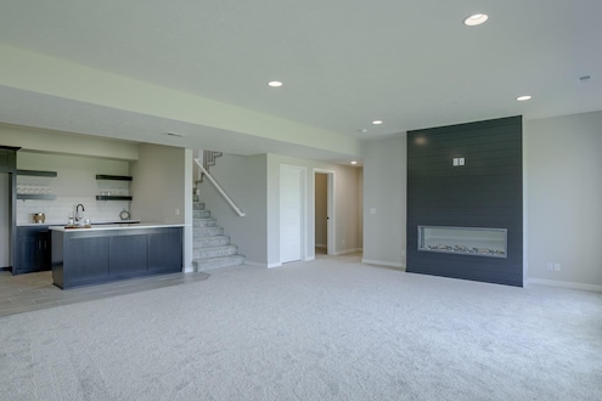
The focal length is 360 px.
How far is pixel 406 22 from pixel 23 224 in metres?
7.94

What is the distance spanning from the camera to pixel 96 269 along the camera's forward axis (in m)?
5.72

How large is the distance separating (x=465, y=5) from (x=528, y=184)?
173 inches

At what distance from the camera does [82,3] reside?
251 centimetres

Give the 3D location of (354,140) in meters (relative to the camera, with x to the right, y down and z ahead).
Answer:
(1.13, -1.27, 7.71)

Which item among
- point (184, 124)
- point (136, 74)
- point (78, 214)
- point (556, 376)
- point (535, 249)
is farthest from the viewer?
point (78, 214)

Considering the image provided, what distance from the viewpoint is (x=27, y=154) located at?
7337 millimetres

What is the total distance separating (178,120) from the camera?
14.9 feet

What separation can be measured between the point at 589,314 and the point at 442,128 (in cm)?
356

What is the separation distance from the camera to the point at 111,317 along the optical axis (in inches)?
157

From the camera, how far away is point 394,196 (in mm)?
7518

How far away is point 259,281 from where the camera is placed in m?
6.02

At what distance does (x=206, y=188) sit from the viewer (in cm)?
875

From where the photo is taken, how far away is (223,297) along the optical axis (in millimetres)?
4958

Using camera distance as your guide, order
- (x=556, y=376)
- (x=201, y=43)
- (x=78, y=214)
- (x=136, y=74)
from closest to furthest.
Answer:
1. (x=556, y=376)
2. (x=201, y=43)
3. (x=136, y=74)
4. (x=78, y=214)

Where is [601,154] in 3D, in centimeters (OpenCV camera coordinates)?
(445, -67, 545)

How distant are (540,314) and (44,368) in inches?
197

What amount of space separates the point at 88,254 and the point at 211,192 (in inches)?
134

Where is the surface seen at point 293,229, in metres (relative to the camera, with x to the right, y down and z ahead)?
(-0.17, 0.66, 8.22)

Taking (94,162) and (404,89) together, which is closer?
(404,89)

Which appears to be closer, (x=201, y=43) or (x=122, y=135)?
(x=201, y=43)

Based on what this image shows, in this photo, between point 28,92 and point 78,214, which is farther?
point 78,214

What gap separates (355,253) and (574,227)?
4972 mm
